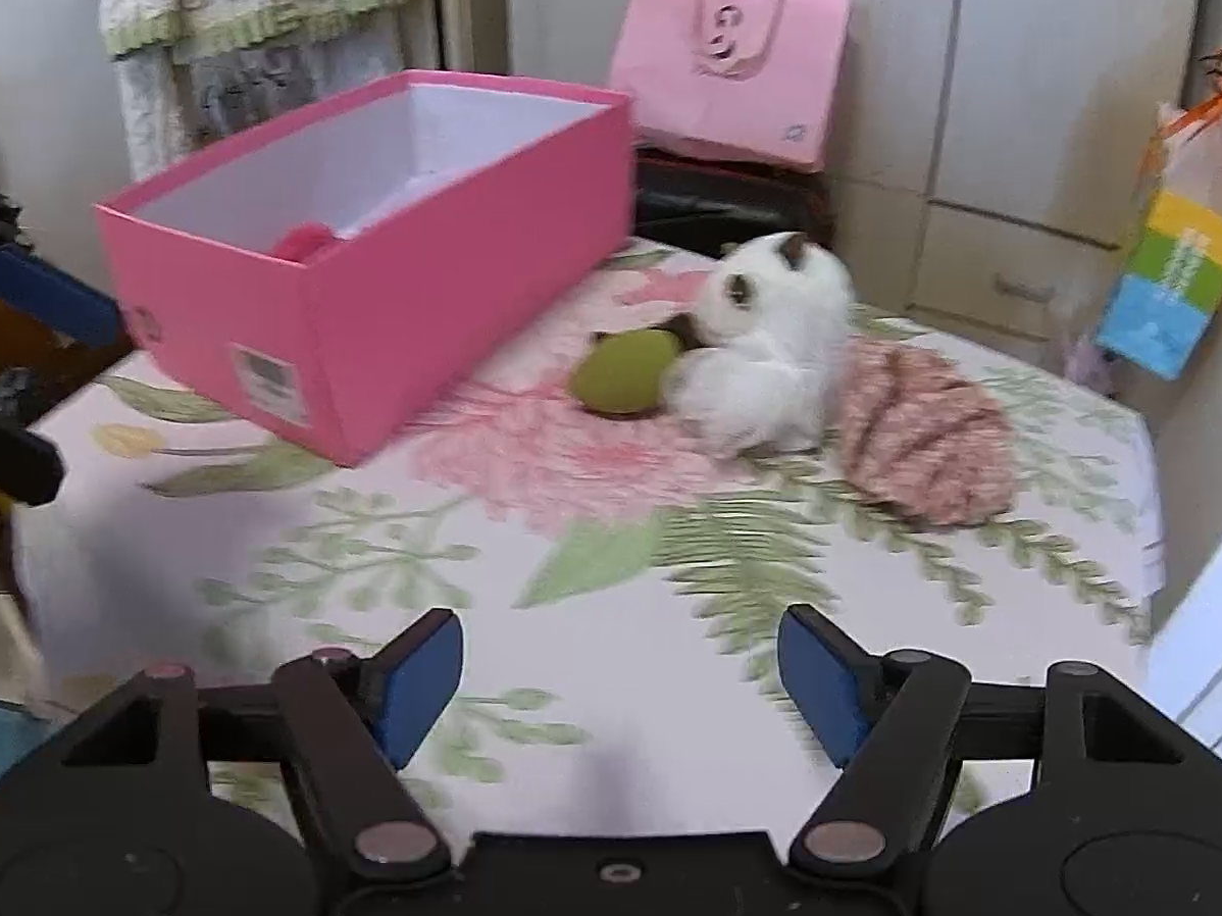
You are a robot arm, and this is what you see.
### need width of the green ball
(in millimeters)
38 mm

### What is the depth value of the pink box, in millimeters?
348 mm

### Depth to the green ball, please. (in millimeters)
363 mm

